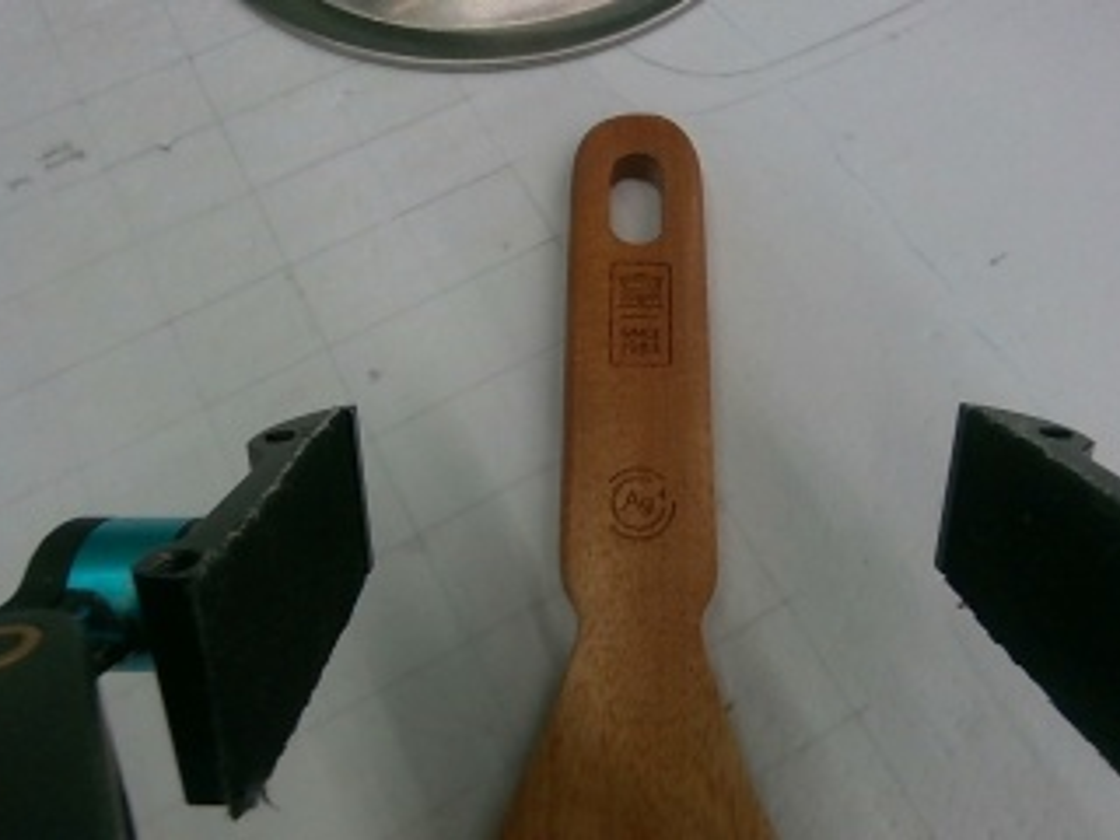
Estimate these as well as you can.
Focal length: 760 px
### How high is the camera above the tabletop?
The camera is at 12.7 cm.

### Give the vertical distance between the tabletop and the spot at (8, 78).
It's 0.0 cm up.

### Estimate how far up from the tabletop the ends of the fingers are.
The drop is 1.8 cm.

